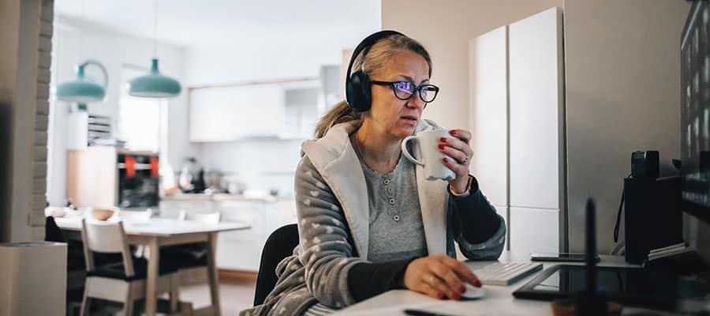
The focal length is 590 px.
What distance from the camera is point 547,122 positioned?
6.58ft

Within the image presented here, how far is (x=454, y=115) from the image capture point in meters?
2.92

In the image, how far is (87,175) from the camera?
5805 mm

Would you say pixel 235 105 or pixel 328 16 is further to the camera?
pixel 235 105

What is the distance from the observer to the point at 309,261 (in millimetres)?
1200

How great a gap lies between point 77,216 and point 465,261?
13.6 ft

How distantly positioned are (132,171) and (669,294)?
18.8 feet

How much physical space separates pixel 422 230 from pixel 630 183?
0.53m

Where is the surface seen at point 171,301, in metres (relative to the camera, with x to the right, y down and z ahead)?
(-1.27, 0.99, 4.08)

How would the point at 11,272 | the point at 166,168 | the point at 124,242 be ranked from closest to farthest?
the point at 11,272, the point at 124,242, the point at 166,168

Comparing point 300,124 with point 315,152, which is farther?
point 300,124

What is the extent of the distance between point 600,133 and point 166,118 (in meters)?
5.92

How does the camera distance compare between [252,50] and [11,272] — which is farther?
[252,50]

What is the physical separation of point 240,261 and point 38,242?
11.8 ft

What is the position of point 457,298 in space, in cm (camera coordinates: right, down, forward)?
(16, 21, 91)

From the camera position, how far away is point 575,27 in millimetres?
1884

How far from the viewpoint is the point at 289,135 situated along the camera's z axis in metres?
6.62

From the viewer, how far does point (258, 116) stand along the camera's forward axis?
22.3 ft

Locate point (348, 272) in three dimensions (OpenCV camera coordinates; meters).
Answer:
(-0.01, 0.22, 1.12)

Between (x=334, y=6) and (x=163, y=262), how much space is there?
8.95 feet

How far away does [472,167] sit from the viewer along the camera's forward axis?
281cm

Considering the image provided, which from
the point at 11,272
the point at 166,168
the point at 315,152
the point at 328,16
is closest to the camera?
the point at 315,152

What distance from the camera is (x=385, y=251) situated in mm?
1384
